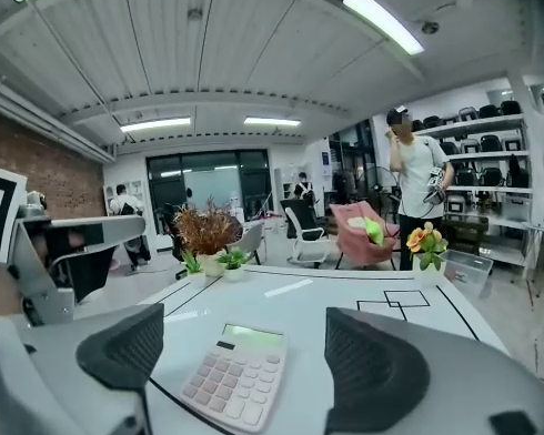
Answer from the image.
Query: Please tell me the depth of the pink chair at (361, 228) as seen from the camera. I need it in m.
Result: 1.868 m
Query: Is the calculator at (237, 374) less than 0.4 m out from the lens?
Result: Yes
